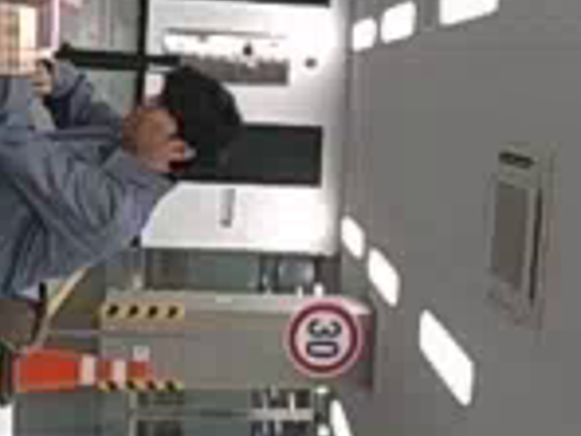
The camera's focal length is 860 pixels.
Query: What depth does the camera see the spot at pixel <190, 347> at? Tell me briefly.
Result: Roughly 6.22 meters.
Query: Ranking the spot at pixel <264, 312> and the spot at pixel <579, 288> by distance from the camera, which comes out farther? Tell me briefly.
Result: the spot at pixel <264, 312>
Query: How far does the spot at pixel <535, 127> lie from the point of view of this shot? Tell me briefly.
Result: Roughly 4.18 meters.
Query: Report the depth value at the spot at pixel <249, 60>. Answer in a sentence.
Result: Its depth is about 8.14 meters.
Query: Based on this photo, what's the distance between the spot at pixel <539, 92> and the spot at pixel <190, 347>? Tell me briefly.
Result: Best guess: 3.24 meters.
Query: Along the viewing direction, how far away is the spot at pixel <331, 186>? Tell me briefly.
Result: 8.66 meters.
